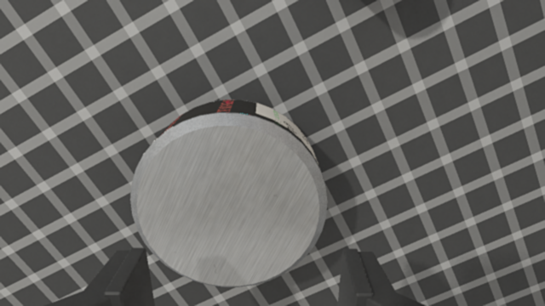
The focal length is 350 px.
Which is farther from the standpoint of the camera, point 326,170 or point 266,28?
point 326,170

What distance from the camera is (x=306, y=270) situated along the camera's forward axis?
0.670ft

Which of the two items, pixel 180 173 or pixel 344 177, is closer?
pixel 180 173

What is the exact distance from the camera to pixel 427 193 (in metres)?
0.189

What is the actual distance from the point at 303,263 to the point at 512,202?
11.8 centimetres

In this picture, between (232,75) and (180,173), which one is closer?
(180,173)

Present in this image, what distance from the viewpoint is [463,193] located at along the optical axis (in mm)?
189

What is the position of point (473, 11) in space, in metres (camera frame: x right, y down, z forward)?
(0.090, -0.063, 0.158)

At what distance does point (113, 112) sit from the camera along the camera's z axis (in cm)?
17.0

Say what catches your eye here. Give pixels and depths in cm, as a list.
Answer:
- can (229,195): 14.8 cm

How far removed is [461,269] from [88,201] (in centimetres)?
21.2

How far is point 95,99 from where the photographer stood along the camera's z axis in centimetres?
16.8

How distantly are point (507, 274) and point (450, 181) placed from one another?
2.97 inches

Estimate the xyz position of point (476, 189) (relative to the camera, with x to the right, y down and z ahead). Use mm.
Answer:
(108, 19, 189)

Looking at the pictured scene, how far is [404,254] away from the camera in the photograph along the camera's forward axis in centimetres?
20.2

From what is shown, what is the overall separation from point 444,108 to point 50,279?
0.232m

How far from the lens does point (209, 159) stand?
0.142 meters

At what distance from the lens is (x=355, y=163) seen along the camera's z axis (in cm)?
18.2
